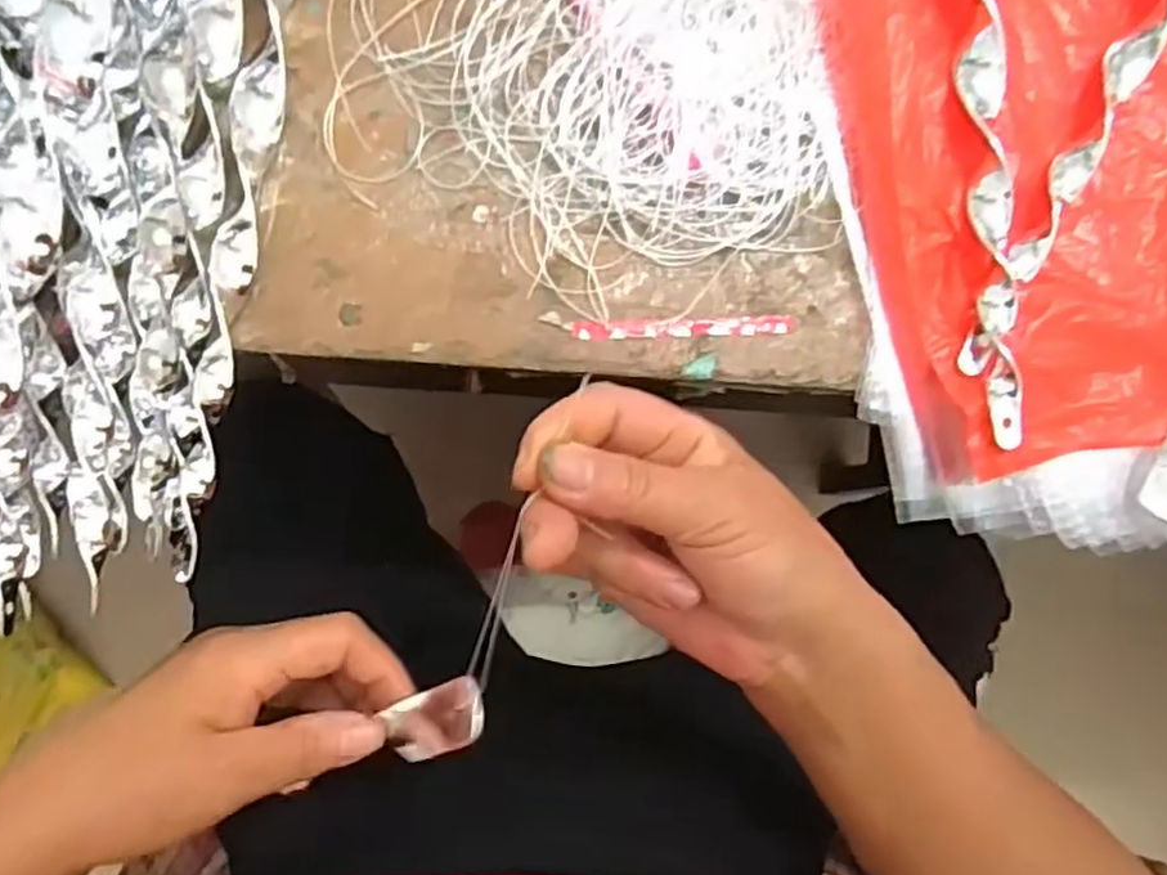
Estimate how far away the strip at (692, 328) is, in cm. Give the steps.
Edges: (567, 330), (795, 325)
True span ≈ 8.7 cm
Span in the image = sqrt((795 - 567)^2 + (330 - 325)^2) = 228 px
Focal length ≈ 820 px
Depth = focal length * true span / span in the image = 820 * 8.7 / 228 = 31.3 cm
